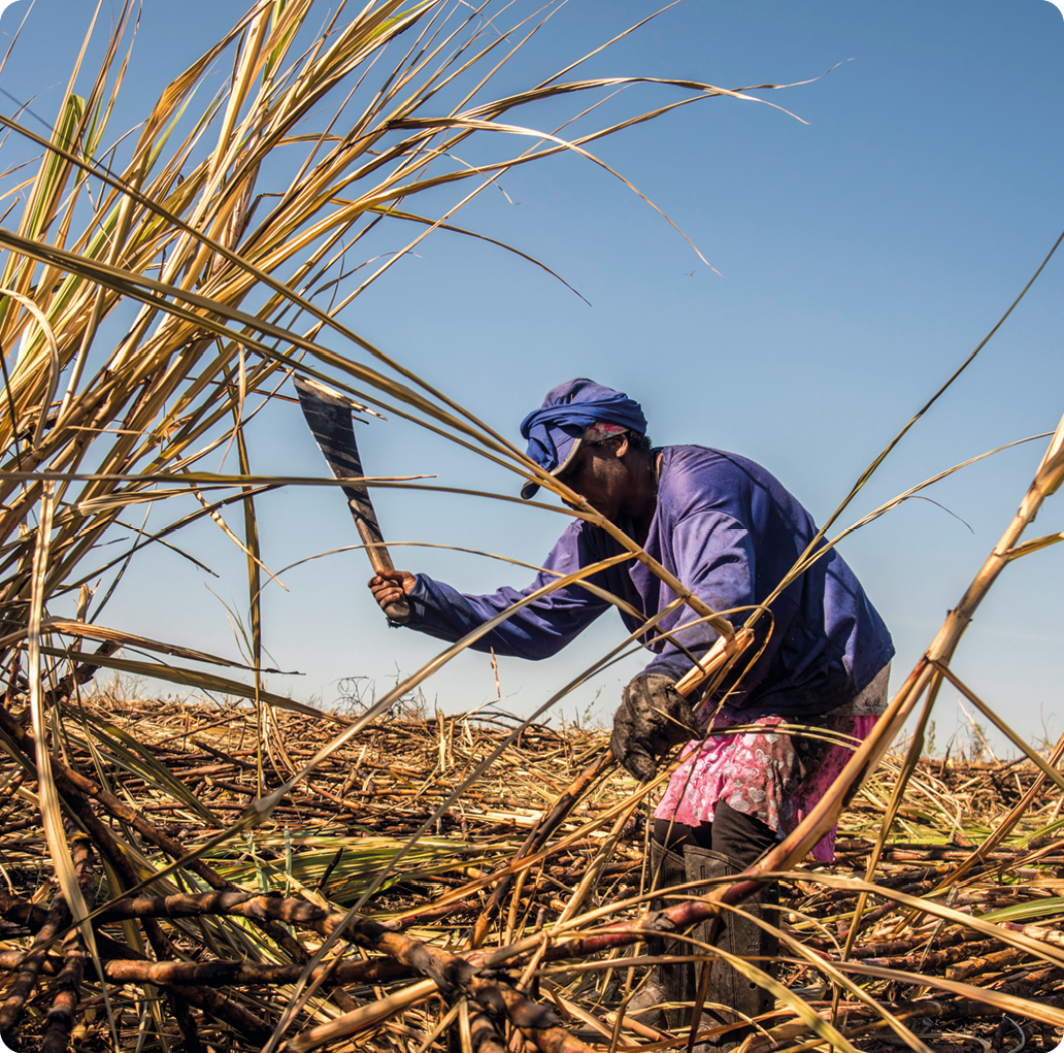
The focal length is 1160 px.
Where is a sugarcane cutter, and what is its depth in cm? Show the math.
Position in the image: (346, 466)
Endpoints: (308, 380), (404, 620)
Span in pixels = √((404 - 308)² + (620 - 380)²) = 258 px
Physical span ≈ 48.6 cm
Distance from the camera = focal length · physical span / span in pixels = 1160 · 48.6 / 258 = 218.5 cm
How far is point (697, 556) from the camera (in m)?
2.144
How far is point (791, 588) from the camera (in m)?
2.243
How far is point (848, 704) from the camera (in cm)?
231.2
